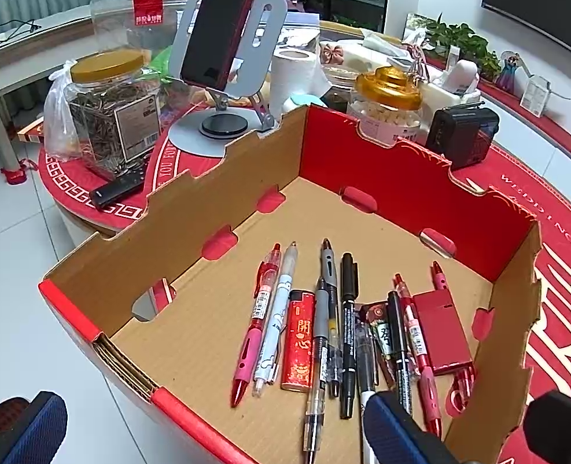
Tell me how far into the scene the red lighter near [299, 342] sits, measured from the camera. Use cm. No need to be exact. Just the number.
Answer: 23
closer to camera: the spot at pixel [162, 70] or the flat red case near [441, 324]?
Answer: flat red case near [441, 324]
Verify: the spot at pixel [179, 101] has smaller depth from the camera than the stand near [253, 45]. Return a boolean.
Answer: false
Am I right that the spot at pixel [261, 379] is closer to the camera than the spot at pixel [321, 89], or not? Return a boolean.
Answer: true
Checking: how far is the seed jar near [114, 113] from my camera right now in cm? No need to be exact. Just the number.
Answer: 42
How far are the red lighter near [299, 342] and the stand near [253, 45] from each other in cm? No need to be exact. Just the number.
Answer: 31
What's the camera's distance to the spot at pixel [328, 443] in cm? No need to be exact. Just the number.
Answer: 19
